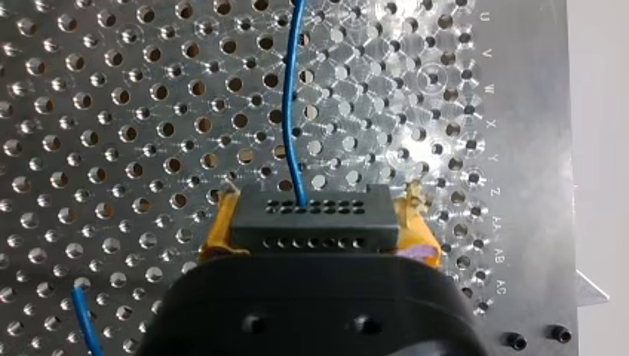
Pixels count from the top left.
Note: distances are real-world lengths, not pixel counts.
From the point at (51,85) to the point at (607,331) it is 396 millimeters.
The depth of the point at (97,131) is 250 millimeters.
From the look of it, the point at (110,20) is 246 millimeters from the camera.
